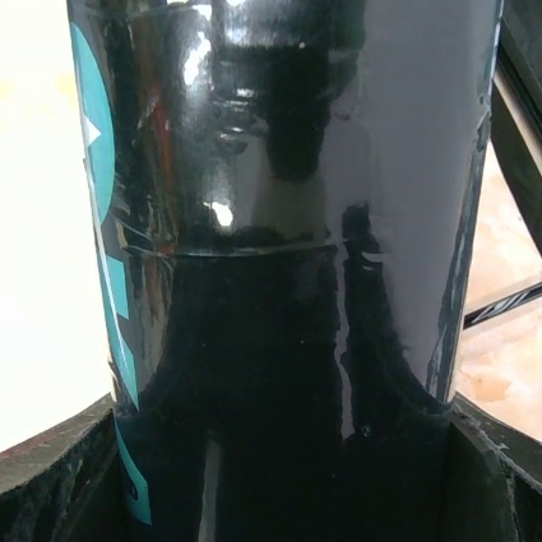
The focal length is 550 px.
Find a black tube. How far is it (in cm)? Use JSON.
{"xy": [288, 114], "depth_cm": 6.2}
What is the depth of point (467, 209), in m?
0.081
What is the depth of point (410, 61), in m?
0.064
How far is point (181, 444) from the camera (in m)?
0.081
